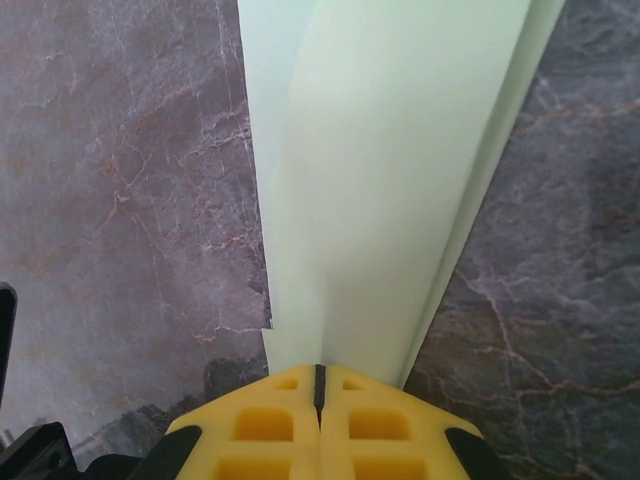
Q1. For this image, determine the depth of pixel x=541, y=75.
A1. Roughly 0.062 m.

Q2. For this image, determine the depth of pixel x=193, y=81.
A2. Roughly 0.122 m.

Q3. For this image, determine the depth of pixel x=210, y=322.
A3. Roughly 0.127 m.

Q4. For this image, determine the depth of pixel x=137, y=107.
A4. Roughly 0.146 m.

